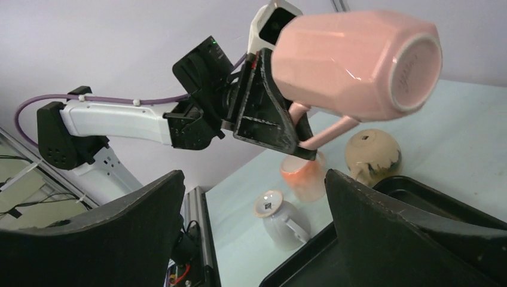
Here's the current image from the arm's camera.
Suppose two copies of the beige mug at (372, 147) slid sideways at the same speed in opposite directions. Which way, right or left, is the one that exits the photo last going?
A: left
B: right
A
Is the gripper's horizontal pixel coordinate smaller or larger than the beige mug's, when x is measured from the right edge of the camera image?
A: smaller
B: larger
B
